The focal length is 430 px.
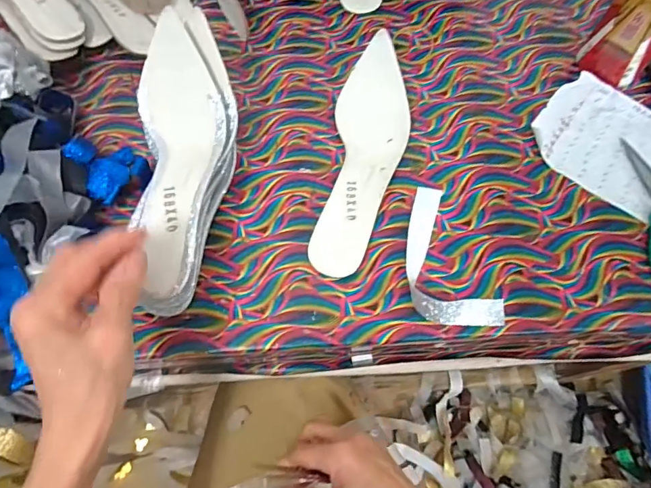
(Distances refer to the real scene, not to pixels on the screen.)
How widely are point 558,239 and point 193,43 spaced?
0.40 m

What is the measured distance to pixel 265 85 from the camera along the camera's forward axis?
50.7cm

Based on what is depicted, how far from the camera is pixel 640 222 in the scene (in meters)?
0.43

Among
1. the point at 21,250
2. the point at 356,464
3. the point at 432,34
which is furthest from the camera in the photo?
the point at 432,34

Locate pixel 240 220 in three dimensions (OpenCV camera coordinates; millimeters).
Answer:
(-85, -23, 433)

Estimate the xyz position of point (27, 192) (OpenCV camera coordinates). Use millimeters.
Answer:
(-266, -46, 385)

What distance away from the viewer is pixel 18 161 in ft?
1.28

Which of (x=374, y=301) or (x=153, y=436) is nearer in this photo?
(x=374, y=301)

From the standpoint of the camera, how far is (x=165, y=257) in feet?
1.16

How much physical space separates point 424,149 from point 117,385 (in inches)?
14.31

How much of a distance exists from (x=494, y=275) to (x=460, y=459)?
699 mm

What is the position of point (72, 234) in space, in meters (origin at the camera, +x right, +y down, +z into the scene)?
(-0.226, -0.009, 0.386)

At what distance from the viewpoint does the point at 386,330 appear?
0.39m

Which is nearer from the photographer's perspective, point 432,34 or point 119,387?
point 119,387

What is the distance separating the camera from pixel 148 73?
0.40 meters

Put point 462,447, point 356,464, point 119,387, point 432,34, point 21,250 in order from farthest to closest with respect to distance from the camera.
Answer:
point 462,447 > point 432,34 > point 21,250 > point 356,464 > point 119,387

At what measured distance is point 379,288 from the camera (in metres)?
0.40

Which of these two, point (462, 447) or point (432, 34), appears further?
point (462, 447)

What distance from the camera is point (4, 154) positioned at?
393 mm

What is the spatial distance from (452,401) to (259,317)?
30.37 inches

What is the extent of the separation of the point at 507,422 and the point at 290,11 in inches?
37.34

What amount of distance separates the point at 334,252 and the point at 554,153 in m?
0.26

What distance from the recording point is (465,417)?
0.98 m
